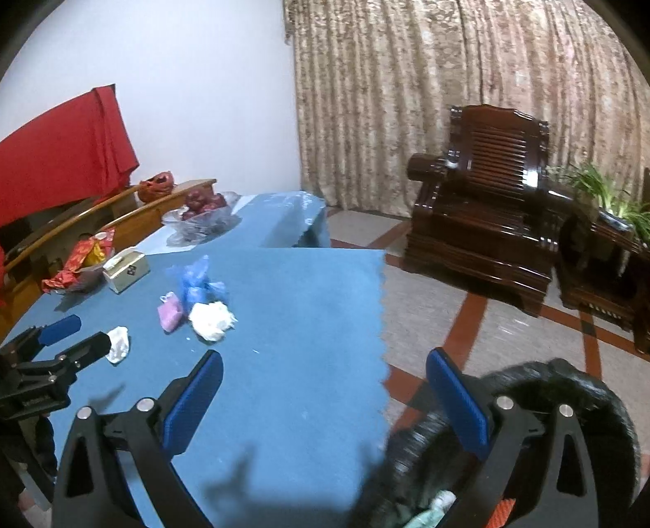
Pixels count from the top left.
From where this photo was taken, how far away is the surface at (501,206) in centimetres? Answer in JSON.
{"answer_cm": 128.9}
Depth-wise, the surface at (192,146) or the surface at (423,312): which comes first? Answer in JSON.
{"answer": "surface at (423,312)"}
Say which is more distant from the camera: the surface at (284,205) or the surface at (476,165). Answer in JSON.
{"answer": "surface at (476,165)"}
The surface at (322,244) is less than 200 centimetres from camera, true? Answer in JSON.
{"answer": true}
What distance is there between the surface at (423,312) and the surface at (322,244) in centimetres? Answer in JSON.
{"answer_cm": 55.3}
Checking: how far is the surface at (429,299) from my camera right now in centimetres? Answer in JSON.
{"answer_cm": 113.0}
